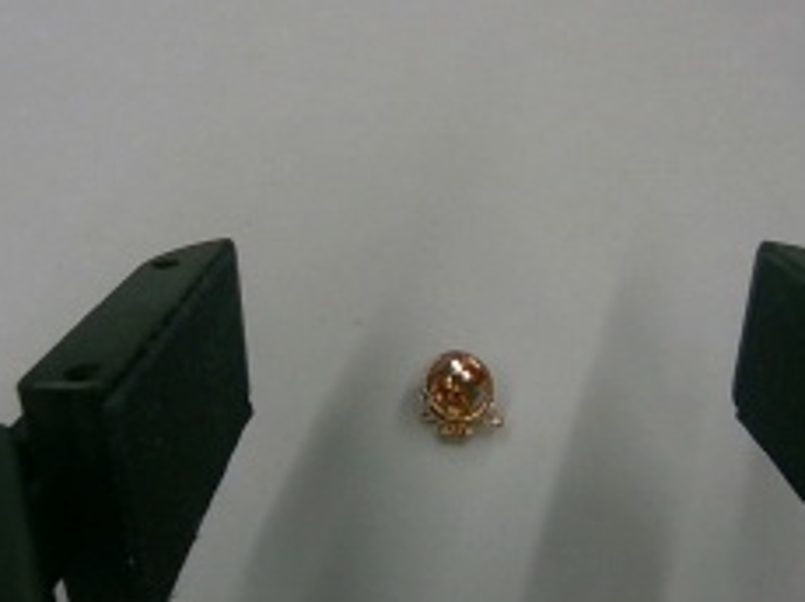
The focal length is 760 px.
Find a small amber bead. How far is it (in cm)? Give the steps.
Location: (460, 390)
Opposite edges: (448, 352), (467, 440)
Size in the image = √((467 - 448)² + (440 - 352)²) = 90 px
Physical size ≈ 1.5 cm
Distance from the camera = focal length · physical size / size in the image = 760 · 1.5 / 90 = 12.7 cm
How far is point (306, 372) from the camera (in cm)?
12.8
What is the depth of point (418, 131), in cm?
15.3
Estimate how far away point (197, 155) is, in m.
0.15
